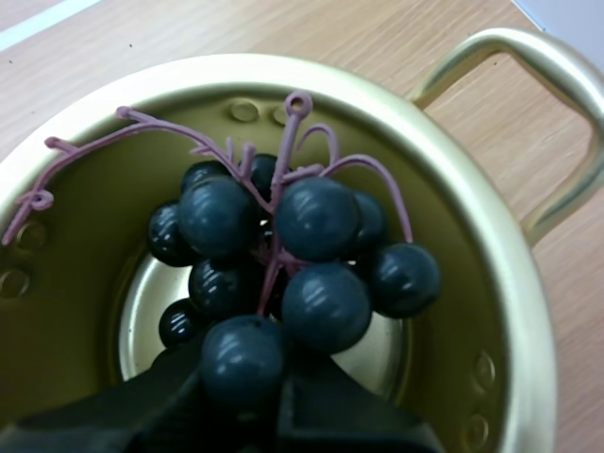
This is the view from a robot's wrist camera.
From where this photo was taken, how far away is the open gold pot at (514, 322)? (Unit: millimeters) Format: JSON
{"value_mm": 86}
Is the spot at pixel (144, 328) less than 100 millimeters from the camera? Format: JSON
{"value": false}
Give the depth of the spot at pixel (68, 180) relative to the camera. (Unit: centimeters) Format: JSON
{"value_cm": 11.7}
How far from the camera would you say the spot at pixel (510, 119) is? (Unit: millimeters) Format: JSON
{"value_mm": 169}
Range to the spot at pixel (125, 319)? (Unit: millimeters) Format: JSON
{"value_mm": 152}
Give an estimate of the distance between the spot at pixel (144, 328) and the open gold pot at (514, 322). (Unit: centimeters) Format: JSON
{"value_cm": 13.6}
